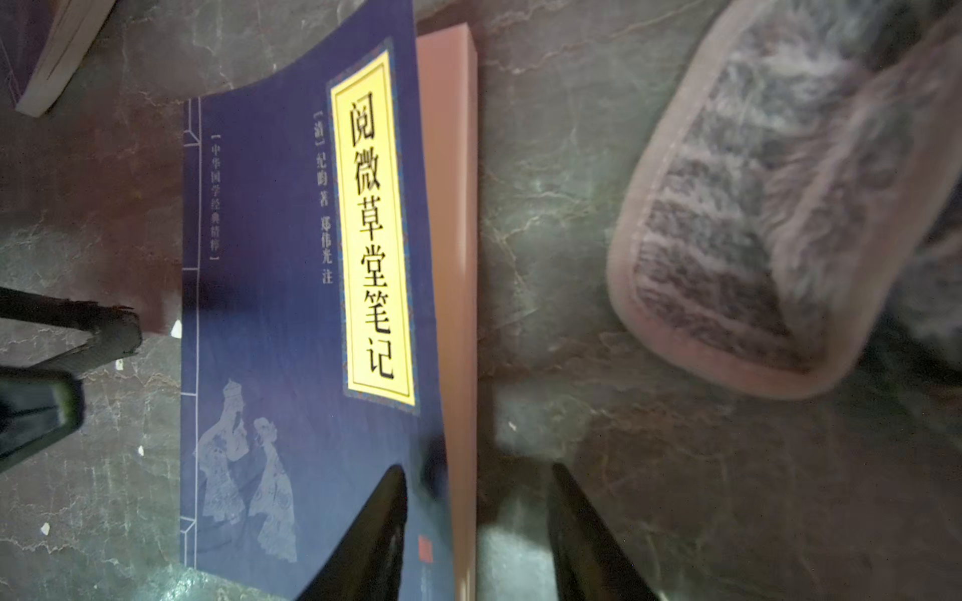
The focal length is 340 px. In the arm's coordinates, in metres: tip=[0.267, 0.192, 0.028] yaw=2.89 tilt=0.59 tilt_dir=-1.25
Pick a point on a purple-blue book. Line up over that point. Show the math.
Purple-blue book: pixel (312, 397)
Spot straight below the gripper: (496, 461)
Offset right in the picture: about -0.064 m
Offset up in the picture: about 0.018 m
Picture right, in the arm's axes = (cos(yaw), sin(yaw)) = (cos(2.89), sin(2.89)) = (-0.969, 0.249)
Picture up, in the arm's axes = (-sin(yaw), cos(yaw)) = (-0.249, -0.969)
Move = offset right * picture right + offset up * picture up = -0.064 * (-0.969, 0.249) + 0.018 * (-0.249, -0.969) = (0.058, -0.033) m
New position = tip + move = (0.267, 0.192) + (0.058, -0.033) = (0.325, 0.159) m
Distance to move = sqrt(0.058^2 + (-0.033)^2) = 0.067 m
Already lined up (within 0.02 m)? 0.067 >= 0.02, so no
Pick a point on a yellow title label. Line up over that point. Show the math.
Yellow title label: pixel (362, 98)
Spot straight below the gripper: (496, 461)
Offset right in the picture: about -0.033 m
Offset up in the picture: about 0.106 m
Picture right, in the arm's axes = (cos(yaw), sin(yaw)) = (cos(2.89), sin(2.89)) = (-0.969, 0.249)
Picture up, in the arm's axes = (-sin(yaw), cos(yaw)) = (-0.249, -0.969)
Move = offset right * picture right + offset up * picture up = -0.033 * (-0.969, 0.249) + 0.106 * (-0.249, -0.969) = (0.006, -0.111) m
New position = tip + move = (0.267, 0.192) + (0.006, -0.111) = (0.273, 0.081) m
Distance to move = sqrt(0.006^2 + (-0.111)^2) = 0.111 m
Already lined up (within 0.02 m)? 0.111 >= 0.02, so no
